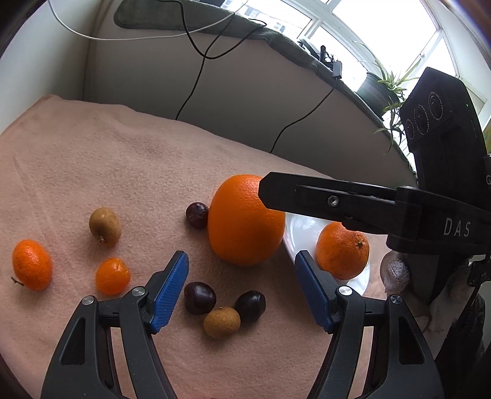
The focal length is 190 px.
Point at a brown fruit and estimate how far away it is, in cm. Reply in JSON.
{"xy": [104, 225], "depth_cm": 10.8}
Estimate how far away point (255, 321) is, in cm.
13.0
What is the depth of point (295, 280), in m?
0.184
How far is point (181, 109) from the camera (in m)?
0.351
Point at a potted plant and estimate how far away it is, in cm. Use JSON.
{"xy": [382, 93], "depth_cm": 38.3}
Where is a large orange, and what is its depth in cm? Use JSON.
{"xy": [244, 230], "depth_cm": 13.1}
